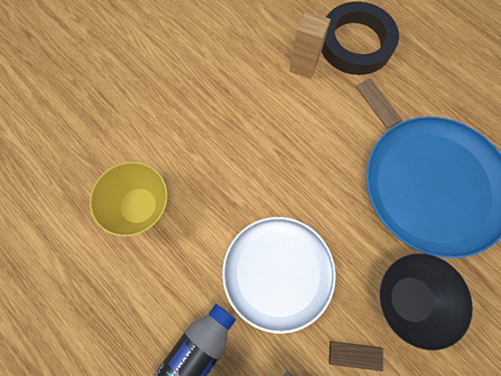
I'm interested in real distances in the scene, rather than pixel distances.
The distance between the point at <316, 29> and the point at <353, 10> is 134 millimetres.
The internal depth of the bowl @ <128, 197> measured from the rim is 38 millimetres.
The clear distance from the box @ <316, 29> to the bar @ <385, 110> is 65 millimetres.
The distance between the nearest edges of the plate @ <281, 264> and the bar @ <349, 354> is 29 millimetres.
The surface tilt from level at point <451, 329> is 53 deg.
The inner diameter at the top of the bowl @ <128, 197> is 88 millimetres.
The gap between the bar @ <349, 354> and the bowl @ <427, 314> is 30 millimetres.
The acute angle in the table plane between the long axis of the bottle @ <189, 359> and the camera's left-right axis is 54 deg.
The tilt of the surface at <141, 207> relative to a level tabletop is 0 deg.
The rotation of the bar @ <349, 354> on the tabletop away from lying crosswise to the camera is 7 deg.
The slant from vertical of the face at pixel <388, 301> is 43 deg.
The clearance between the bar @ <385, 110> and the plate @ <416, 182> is 13 millimetres.
